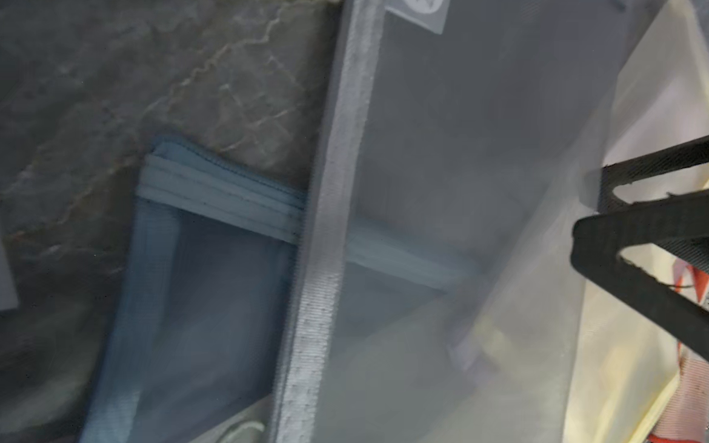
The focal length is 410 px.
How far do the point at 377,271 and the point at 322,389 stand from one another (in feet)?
0.142

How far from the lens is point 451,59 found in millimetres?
156

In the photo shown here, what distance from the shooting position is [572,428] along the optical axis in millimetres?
180

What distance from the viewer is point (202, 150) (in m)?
0.128

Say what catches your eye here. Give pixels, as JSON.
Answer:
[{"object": "pouch", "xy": [459, 220]}]

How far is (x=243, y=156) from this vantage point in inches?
5.38

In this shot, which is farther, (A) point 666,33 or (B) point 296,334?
(A) point 666,33

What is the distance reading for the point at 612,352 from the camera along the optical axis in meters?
0.189

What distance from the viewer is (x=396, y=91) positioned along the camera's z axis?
0.151 metres

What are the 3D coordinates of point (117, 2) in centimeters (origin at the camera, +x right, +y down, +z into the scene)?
(-5.5, -4.9, 12.2)

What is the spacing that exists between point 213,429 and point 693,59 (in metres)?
0.304

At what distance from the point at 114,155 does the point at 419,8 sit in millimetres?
98

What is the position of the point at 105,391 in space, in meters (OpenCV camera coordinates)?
(-0.065, 0.044, 0.125)

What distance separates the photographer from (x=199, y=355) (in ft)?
0.453

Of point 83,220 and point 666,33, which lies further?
point 666,33

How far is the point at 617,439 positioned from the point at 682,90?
198mm

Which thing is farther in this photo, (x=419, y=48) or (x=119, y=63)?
(x=419, y=48)

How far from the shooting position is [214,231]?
13.4 centimetres
